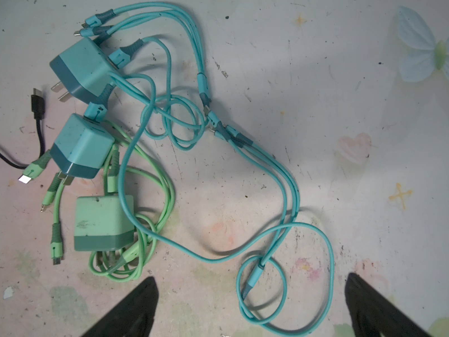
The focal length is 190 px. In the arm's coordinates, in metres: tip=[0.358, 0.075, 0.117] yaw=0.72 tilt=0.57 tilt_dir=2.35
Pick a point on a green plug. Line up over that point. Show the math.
Green plug: at (56, 247)
Where the gripper would land: (250, 239)
Gap right in the picture ~ -0.198 m
Gap up in the picture ~ -0.006 m
Picture right, in the arm's axes = (cos(yaw), sin(yaw)) = (cos(0.72), sin(0.72)) = (0.752, 0.659)
Picture up, in the arm's axes = (-sin(yaw), cos(yaw)) = (-0.659, 0.752)
Move = gap right * picture right + gap up * picture up = -0.198 * (0.752, 0.659) + (-0.006) * (-0.659, 0.752) = (-0.145, -0.135) m
Target = tip + move = (0.358, 0.075) + (-0.145, -0.135) = (0.213, -0.060) m
Distance to move = sqrt((-0.145)**2 + (-0.135)**2) = 0.198 m
Lined up before moving (within 0.02 m)? 0.198 >= 0.02, so no
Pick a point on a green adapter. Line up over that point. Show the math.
Green adapter: at (104, 229)
Where the gripper would land: (250, 239)
Gap right in the picture ~ -0.126 m
Gap up in the picture ~ 0.015 m
Picture right, in the arm's axes = (cos(yaw), sin(yaw)) = (cos(0.72), sin(0.72)) = (0.752, 0.659)
Picture up, in the arm's axes = (-sin(yaw), cos(yaw)) = (-0.659, 0.752)
Move = gap right * picture right + gap up * picture up = -0.126 * (0.752, 0.659) + 0.015 * (-0.659, 0.752) = (-0.105, -0.072) m
Target = tip + move = (0.358, 0.075) + (-0.105, -0.072) = (0.253, 0.003) m
Distance to move = sqrt((-0.105)**2 + (-0.072)**2) = 0.127 m
Lined up before moving (within 0.02 m)? 0.127 >= 0.02, so no
